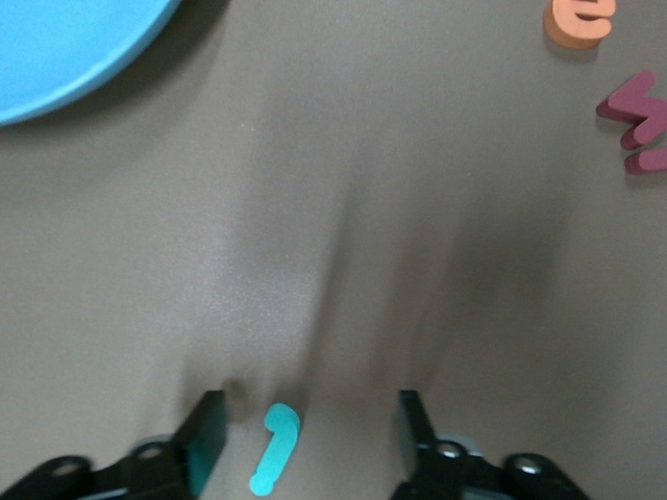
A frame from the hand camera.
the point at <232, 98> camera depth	17.0 centimetres.
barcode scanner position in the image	Not in this picture.
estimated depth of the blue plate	16.6 centimetres.
